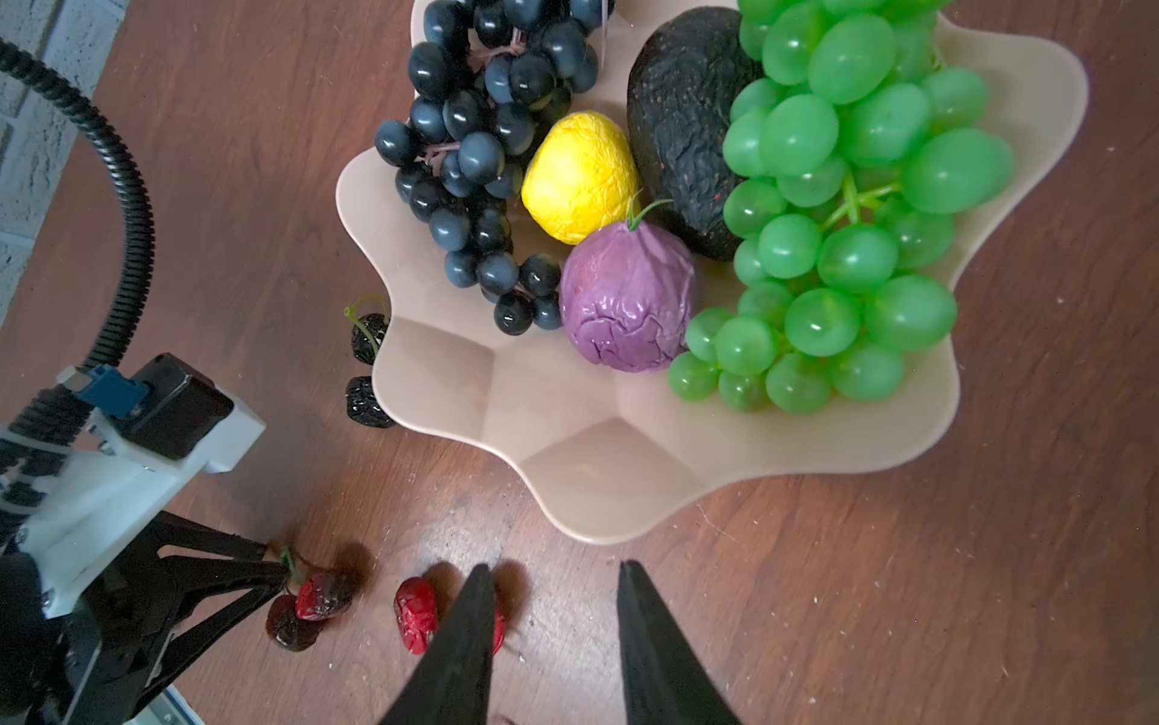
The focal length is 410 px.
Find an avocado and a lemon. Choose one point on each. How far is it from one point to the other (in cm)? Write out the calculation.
Avocado: at (694, 69), depth ~ 14.6 cm
Lemon: at (581, 182), depth ~ 16.9 cm
Gap across the image ~ 4.9 cm
Depth gap = 16.9 - 14.6 = 2.3 cm
Total distance = sqrt(gap across the image**2 + depth gap**2) = sqrt(4.9**2 + 2.3**2) = 5.4 cm
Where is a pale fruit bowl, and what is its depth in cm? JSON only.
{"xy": [617, 454], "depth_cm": 15.7}
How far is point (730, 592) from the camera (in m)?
0.179
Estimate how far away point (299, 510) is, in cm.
26.3
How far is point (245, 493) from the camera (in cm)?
28.0
